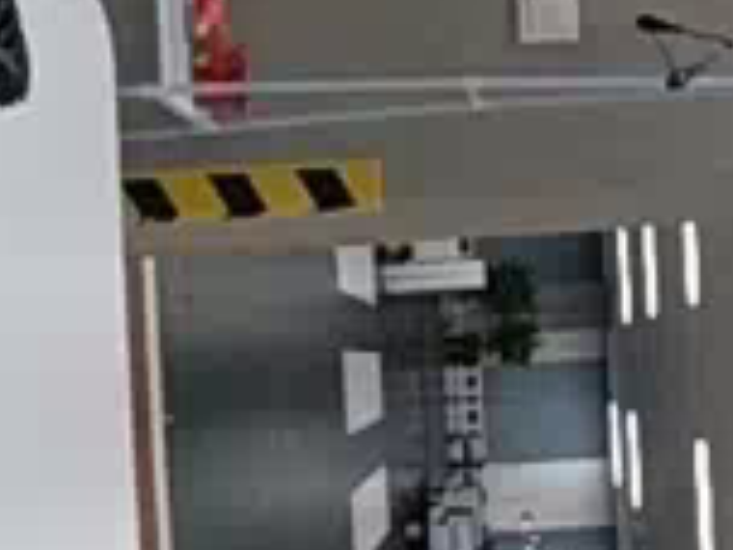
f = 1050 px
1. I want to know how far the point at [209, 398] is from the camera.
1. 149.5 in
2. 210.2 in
1.
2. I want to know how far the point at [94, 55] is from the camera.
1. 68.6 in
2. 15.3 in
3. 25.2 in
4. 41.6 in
3.
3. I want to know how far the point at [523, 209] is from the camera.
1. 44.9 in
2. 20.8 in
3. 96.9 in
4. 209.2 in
3.
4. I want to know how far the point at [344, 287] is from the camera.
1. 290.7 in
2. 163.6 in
1.
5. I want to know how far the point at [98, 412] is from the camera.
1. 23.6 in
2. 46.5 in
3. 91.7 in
1.
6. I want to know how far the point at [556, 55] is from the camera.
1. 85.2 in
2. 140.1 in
1.
